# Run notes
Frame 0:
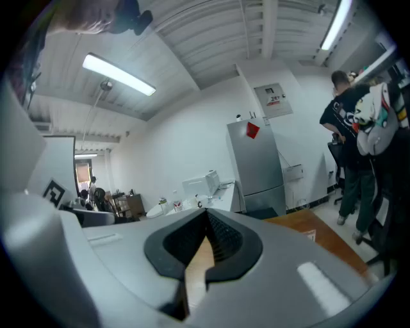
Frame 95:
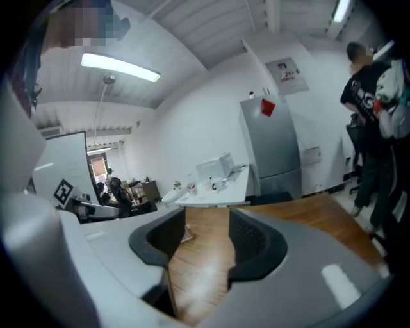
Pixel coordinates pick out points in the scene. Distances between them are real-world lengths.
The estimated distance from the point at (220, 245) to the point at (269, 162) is 0.9 m.
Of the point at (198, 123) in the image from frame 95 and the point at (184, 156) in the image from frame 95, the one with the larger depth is the point at (184, 156) in the image from frame 95.
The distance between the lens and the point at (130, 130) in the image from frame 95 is 3.2 m.
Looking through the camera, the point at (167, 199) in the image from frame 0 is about 2.2 m away.
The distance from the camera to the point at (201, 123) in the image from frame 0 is 1.8 m.
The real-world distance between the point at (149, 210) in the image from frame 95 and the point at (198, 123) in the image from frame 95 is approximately 1.9 m.
